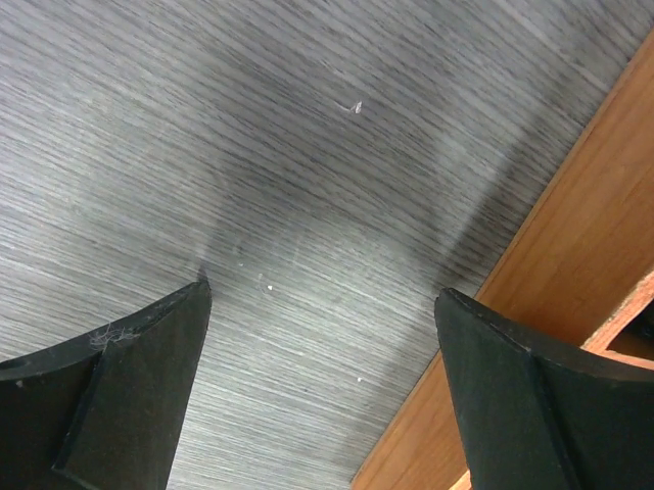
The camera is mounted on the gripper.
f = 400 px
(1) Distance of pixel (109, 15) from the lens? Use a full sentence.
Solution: Pixel (109, 15) is at a depth of 0.100 m.
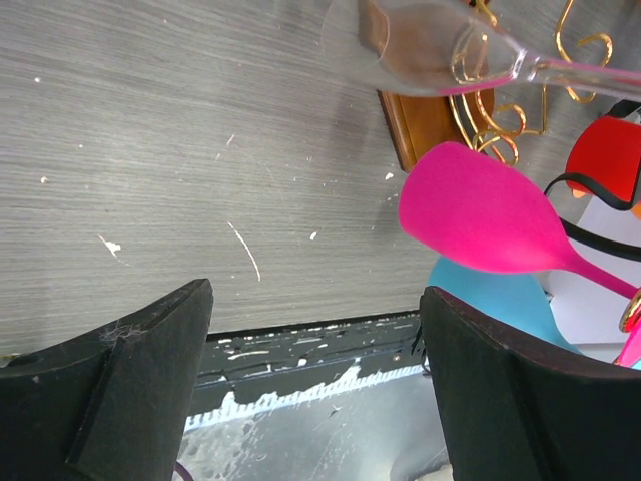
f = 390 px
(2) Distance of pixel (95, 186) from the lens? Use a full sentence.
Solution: Pixel (95, 186) is at a depth of 0.288 m.
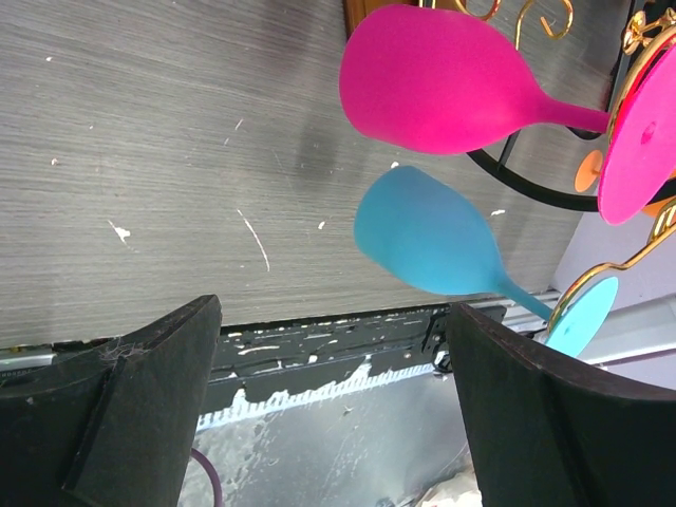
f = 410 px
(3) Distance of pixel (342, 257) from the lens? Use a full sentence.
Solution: Pixel (342, 257) is at a depth of 0.475 m.
